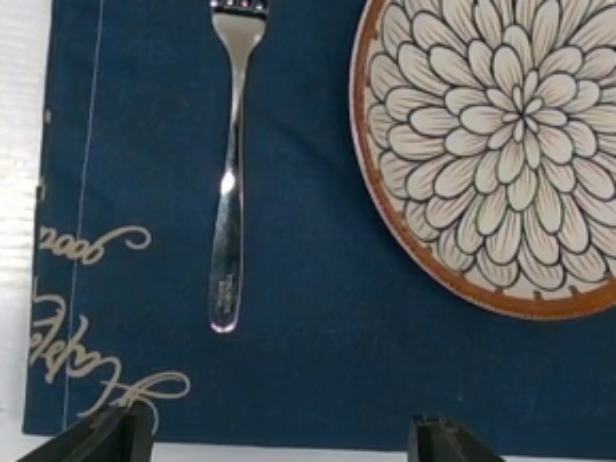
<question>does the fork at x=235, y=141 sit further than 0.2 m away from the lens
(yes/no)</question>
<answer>yes</answer>
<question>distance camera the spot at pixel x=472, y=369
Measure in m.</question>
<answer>I'd say 0.43 m.</answer>
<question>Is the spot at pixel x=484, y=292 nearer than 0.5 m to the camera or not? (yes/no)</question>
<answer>yes</answer>
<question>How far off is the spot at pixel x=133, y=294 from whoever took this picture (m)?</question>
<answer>0.39 m.</answer>
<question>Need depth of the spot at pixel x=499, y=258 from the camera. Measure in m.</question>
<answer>Roughly 0.42 m from the viewpoint.</answer>
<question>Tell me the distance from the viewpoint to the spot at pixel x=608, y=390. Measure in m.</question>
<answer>I'd estimate 0.45 m.</answer>
